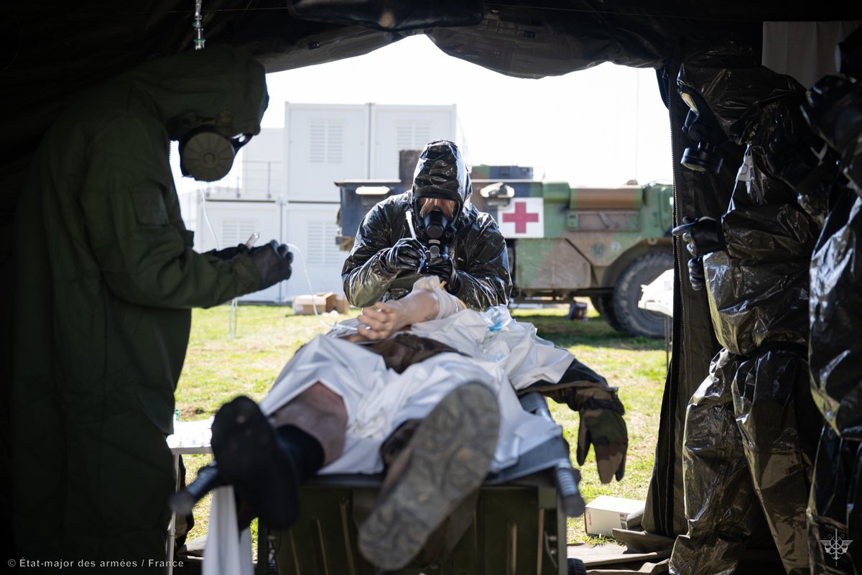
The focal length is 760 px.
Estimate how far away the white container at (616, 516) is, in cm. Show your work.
Opposite edges: (585, 509), (643, 509)
Actual size ≈ 29.1 cm
Size in pixels = 643 - 585 = 58 px
Depth = focal length × actual size / size in pixels = 760 × 29.1 / 58 = 381.3 cm
